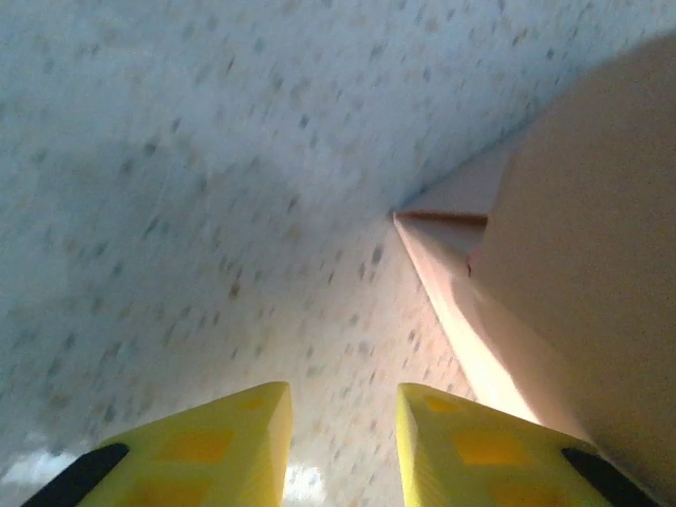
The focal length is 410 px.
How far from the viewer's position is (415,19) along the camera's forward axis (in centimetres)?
11.4

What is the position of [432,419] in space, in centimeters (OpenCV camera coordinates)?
(1.6, 2.9, 7.1)

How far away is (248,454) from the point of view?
61 millimetres

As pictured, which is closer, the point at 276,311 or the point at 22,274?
the point at 22,274

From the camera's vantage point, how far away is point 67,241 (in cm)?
8.6

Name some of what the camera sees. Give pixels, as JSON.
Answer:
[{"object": "box", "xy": [570, 264]}]

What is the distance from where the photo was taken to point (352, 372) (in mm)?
121

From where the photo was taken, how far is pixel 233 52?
0.311 ft

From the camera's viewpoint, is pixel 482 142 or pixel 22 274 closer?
pixel 22 274

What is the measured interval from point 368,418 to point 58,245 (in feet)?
0.310

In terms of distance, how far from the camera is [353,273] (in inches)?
4.58

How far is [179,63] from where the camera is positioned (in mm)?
90

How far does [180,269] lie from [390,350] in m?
0.066

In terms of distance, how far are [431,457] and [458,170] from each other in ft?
0.289

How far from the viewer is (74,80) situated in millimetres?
83

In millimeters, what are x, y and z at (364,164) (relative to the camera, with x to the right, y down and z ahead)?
(7, -24, 113)

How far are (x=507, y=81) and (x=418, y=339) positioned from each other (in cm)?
8.7

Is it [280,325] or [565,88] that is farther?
[565,88]
